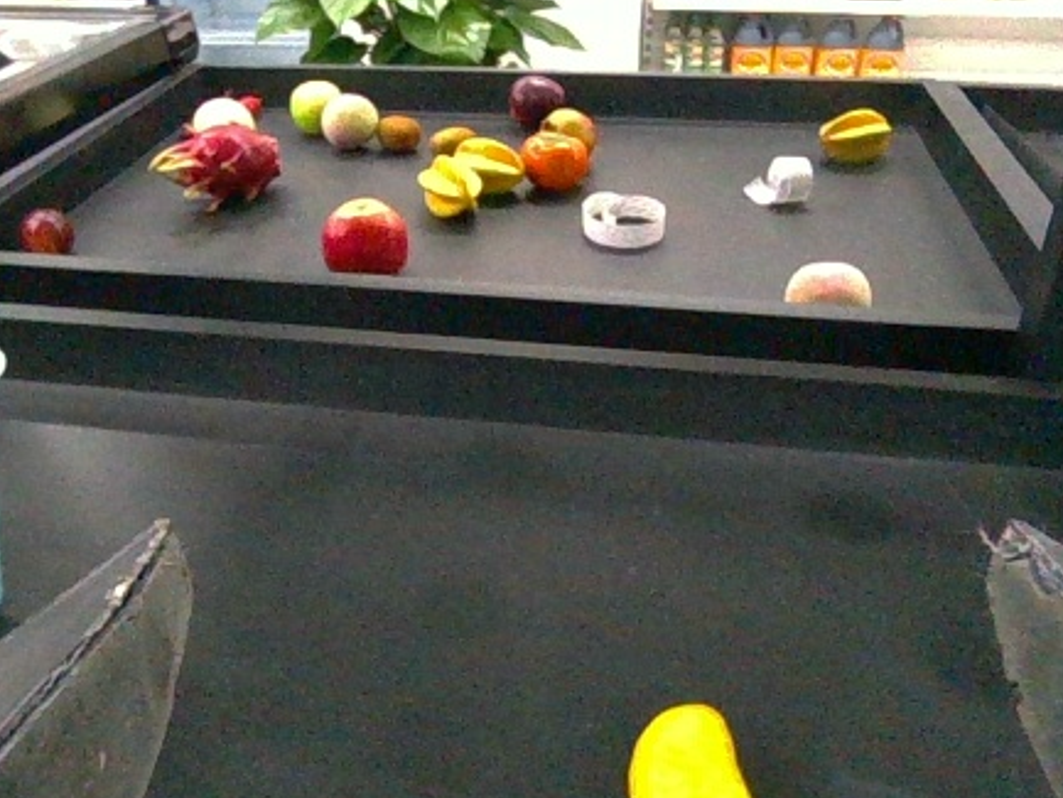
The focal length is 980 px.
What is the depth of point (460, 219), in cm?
122.9
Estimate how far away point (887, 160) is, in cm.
137.2
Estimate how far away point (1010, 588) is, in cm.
9.6
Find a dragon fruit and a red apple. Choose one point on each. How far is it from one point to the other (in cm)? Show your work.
Dragon fruit: pixel (222, 165), depth ~ 123.8 cm
Red apple: pixel (364, 234), depth ~ 106.1 cm
Difference across the image ~ 22.8 cm
Depth difference = 123.8 - 106.1 = 17.7 cm
Straight-line distance = sqrt(difference across the image**2 + depth difference**2) = sqrt(22.8**2 + 17.7**2) = 28.9 cm
